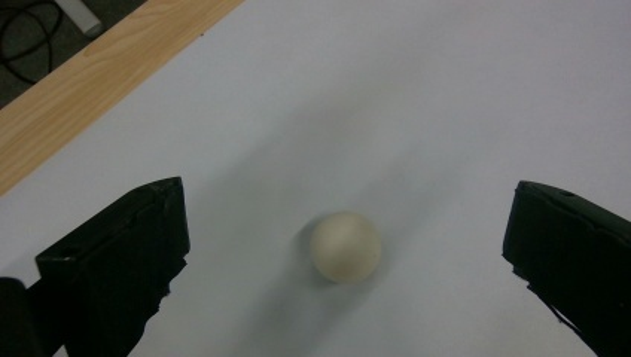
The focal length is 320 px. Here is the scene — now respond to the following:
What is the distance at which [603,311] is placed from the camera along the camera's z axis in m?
0.063

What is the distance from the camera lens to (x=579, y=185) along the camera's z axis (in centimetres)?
20.6

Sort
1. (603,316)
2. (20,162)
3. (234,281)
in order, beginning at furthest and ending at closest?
(20,162), (234,281), (603,316)

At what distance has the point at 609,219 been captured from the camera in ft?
0.213

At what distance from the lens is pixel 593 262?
0.064m

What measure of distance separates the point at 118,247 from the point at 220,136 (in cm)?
18.2

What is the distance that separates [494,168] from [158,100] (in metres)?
0.251

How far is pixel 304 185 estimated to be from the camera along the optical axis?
21.9 cm

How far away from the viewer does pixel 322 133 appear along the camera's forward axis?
0.758ft

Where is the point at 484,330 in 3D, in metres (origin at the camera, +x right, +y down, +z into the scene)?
(0.096, 0.087, 0.183)

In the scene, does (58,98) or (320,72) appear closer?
(320,72)

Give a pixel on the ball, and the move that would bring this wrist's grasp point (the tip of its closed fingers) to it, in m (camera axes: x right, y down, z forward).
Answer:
[344, 246], offset (0.005, 0.028, 0.055)

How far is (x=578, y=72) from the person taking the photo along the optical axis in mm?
232

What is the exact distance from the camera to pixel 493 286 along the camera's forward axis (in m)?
0.190

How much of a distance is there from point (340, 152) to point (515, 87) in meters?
0.136

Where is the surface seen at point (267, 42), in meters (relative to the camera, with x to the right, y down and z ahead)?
(-0.039, -0.111, 0.261)

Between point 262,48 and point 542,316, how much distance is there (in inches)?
10.36

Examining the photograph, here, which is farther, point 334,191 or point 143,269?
point 334,191
